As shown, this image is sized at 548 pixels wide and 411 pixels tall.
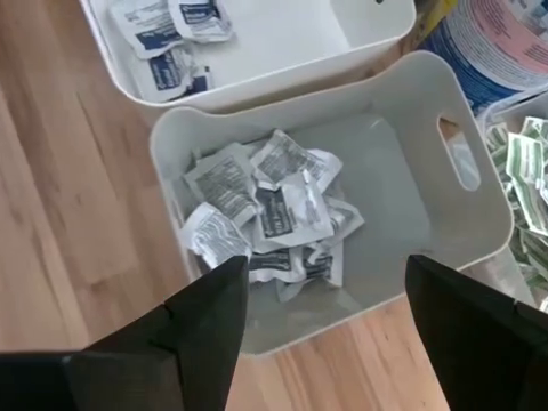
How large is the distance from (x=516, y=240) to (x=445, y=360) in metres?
0.24

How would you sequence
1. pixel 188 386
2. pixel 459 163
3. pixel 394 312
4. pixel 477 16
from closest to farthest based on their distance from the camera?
pixel 188 386 → pixel 477 16 → pixel 459 163 → pixel 394 312

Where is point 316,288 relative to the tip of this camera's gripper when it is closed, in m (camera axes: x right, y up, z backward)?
(0.013, -0.040, -0.152)

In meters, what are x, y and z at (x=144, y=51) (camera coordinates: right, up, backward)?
(-0.094, 0.112, -0.275)

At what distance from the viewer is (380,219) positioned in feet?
0.94

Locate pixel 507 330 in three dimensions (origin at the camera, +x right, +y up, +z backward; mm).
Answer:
(40, -22, -61)

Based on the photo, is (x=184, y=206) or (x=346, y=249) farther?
(x=346, y=249)

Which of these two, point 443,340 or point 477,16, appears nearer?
point 443,340

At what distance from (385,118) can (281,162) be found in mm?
100

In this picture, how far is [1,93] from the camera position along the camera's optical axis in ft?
0.87

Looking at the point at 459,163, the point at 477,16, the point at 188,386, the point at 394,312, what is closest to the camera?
the point at 188,386

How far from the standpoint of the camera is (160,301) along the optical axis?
0.26 metres

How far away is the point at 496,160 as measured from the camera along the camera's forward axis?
284mm

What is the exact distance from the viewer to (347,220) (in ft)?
0.89

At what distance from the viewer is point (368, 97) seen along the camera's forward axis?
27.4cm

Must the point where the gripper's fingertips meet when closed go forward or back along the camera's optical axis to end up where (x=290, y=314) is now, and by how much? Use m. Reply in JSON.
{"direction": "forward", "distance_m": 0.131}

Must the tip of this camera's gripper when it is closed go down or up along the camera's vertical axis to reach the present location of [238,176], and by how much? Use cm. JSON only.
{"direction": "up", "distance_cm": 3.8}

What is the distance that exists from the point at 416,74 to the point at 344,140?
0.07 m

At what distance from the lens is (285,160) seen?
26.8cm

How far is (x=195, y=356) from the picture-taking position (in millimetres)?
66

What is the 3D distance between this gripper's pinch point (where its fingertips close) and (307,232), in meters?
0.14

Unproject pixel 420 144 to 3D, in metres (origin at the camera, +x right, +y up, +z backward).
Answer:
(0.113, 0.047, -0.277)

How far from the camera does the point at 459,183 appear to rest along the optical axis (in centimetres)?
25.3

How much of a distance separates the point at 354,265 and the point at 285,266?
0.189 feet

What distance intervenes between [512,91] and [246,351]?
250mm

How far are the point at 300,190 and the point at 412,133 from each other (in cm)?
10.4
